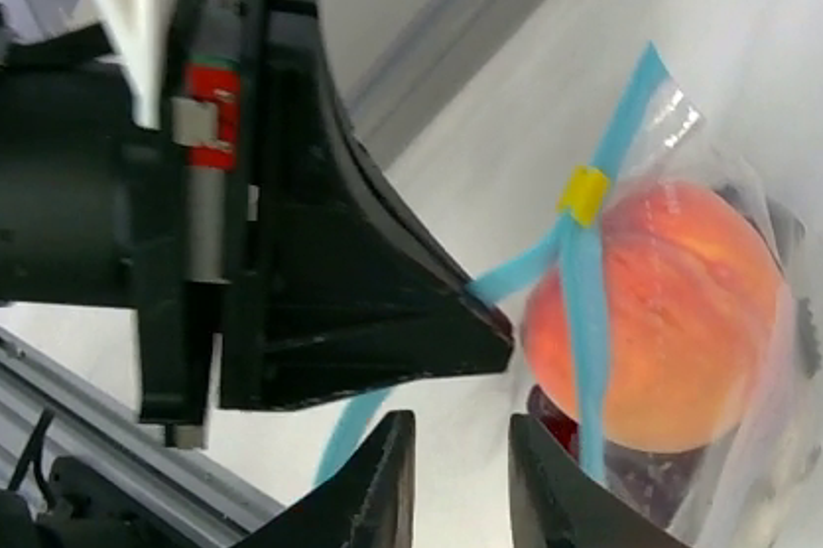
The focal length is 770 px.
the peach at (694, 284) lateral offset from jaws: right 6.3 cm
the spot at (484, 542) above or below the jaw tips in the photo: below
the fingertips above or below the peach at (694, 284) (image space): below
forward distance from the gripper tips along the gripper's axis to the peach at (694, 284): 6.2 cm
